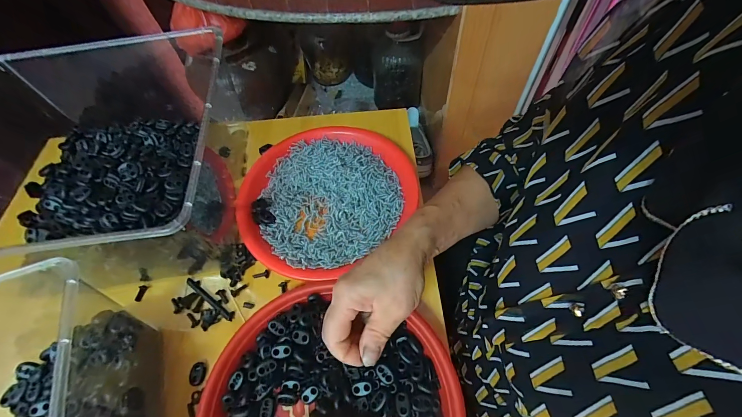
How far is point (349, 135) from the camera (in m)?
0.41
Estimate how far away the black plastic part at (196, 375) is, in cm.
33.3
